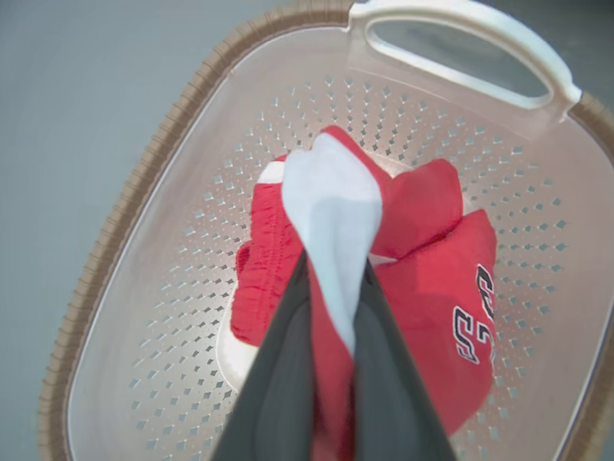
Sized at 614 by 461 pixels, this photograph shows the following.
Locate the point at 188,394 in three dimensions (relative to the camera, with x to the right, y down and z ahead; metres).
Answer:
(-0.083, 0.116, 0.227)

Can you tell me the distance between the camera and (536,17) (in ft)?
0.960

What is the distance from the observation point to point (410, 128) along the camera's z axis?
224 mm

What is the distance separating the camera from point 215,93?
162 millimetres

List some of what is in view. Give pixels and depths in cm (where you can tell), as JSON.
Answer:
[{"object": "basket", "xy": [172, 140], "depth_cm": 15.6}, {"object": "clothes", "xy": [440, 301]}]

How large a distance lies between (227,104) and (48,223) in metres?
0.320

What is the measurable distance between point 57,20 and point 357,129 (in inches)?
16.77

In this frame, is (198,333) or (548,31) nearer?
(198,333)

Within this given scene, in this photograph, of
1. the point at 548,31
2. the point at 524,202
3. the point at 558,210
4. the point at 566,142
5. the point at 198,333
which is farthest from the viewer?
the point at 548,31

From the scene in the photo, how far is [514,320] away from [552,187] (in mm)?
91

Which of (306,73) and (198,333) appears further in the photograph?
(198,333)

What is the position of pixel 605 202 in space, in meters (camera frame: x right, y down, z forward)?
(0.157, -0.015, 0.151)

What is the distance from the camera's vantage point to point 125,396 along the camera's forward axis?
0.610 ft

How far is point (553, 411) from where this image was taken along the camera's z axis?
151 mm

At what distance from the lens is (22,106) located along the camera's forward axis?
0.384 metres

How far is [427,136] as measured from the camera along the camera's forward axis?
0.221 m

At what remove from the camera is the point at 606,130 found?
13.7 centimetres

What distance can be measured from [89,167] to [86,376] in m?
0.278
